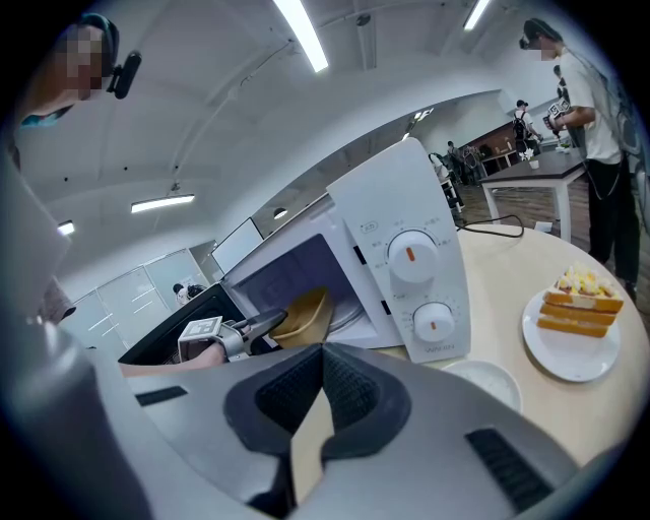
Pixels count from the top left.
1. What distance is point 206,311 from the camera at?
approx. 10.7 inches
2. Camera distance of point 189,308?
approx. 9.7 inches
3. Looking at this photo, is point 432,319 farther from the camera than point 371,308? Write 1 for yes and 0 for no.
0
